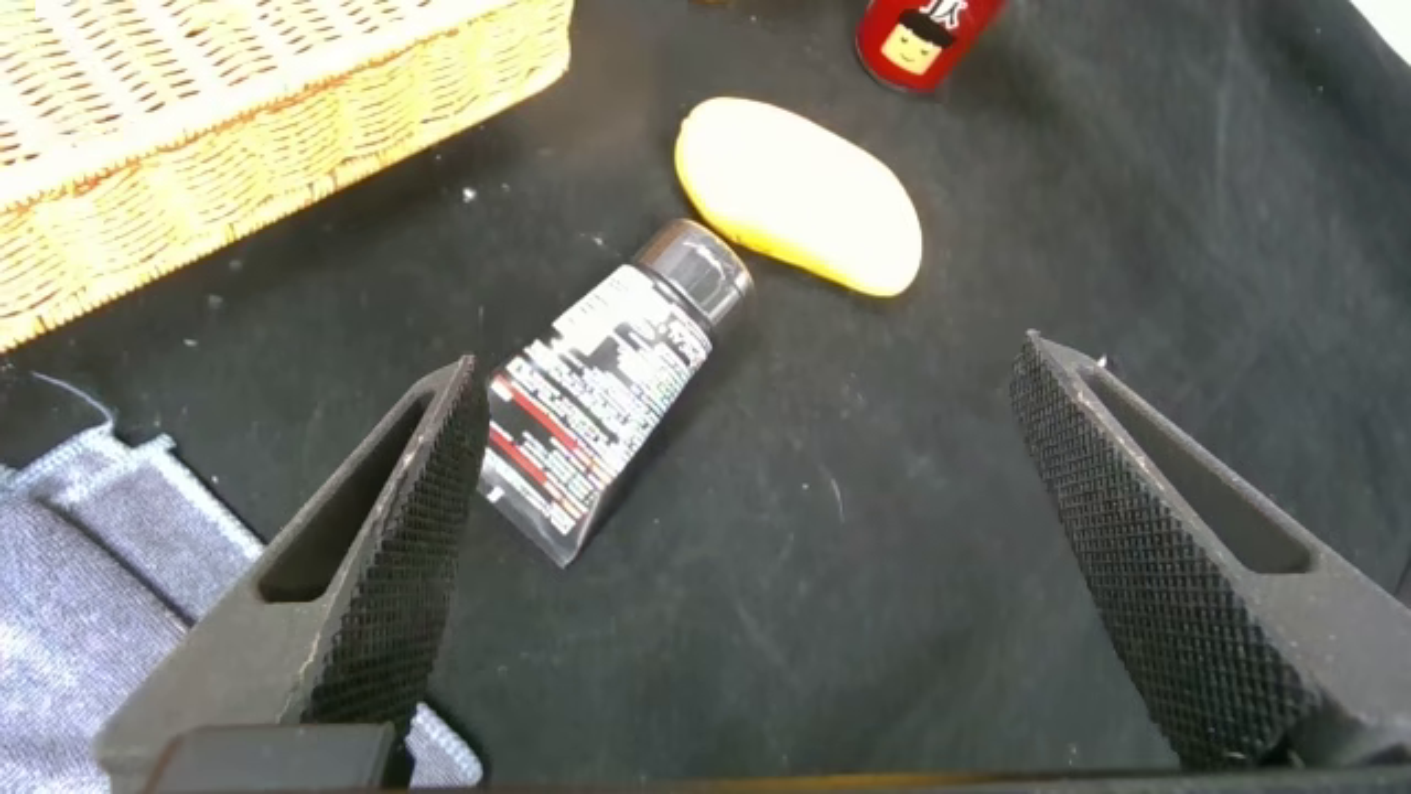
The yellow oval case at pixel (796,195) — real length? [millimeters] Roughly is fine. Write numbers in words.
one hundred sixteen millimetres

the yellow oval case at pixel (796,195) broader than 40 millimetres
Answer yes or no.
yes

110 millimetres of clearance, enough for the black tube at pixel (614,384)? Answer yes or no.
yes

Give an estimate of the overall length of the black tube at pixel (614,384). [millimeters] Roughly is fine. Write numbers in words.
one hundred thirty millimetres

